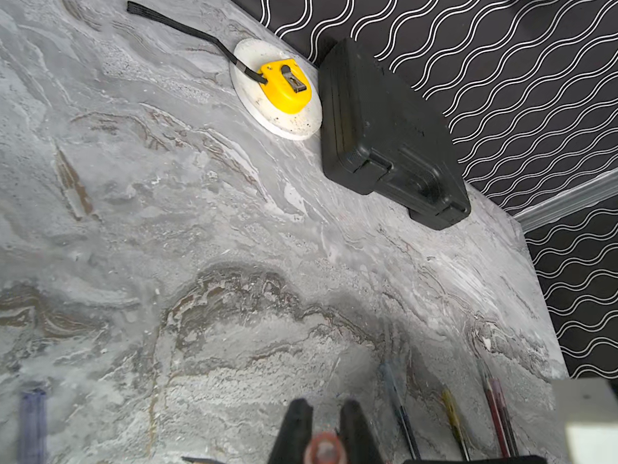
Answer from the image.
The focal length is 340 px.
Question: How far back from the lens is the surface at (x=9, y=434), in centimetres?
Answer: I'd say 17.3 centimetres.

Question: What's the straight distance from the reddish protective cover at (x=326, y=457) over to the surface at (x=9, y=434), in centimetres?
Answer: Somewhere around 18.2 centimetres.

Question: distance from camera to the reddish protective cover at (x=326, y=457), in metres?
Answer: I'd estimate 0.076 metres.

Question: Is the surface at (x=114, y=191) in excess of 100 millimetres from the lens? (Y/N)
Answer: Y

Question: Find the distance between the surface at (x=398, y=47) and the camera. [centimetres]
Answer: I'd say 50.1 centimetres.

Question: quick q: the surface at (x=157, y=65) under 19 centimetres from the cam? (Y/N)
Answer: N

